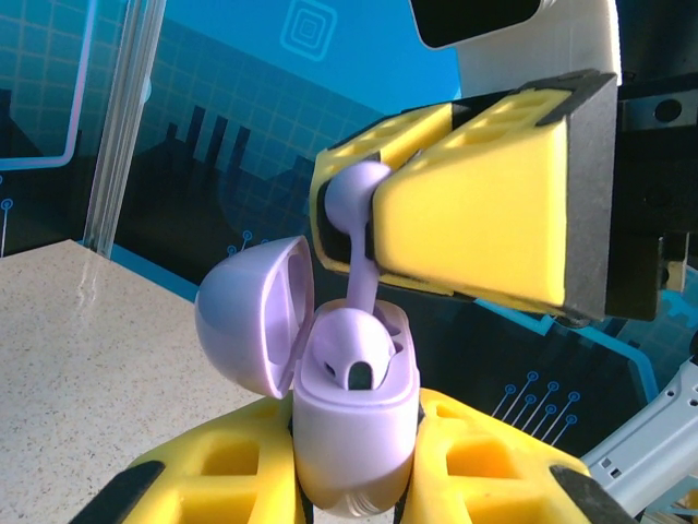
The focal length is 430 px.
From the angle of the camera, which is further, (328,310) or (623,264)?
(623,264)

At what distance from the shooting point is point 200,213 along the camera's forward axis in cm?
75.8

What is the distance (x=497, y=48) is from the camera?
0.485 ft

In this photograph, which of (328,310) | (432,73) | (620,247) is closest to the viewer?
(328,310)

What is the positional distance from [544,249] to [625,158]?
0.213 feet

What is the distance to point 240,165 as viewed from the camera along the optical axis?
2.346ft

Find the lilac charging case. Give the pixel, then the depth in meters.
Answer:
(353,436), 0.060 meters

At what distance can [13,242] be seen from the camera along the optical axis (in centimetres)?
65.1

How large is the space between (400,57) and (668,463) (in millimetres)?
565

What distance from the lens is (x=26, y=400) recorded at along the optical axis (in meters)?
0.450

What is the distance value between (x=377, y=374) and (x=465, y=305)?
65.3 centimetres

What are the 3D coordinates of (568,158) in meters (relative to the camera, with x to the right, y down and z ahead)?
(0.040, -0.019, 0.077)

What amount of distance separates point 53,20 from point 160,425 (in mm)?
544

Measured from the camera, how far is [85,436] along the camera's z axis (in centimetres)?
44.0

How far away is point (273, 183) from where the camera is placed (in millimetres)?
711

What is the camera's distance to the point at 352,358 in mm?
62

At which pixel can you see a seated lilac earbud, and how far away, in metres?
(351, 352), 0.063 metres

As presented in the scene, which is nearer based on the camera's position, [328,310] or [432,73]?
[328,310]

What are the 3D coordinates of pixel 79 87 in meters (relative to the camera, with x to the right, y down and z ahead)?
(-0.410, -0.263, 0.638)
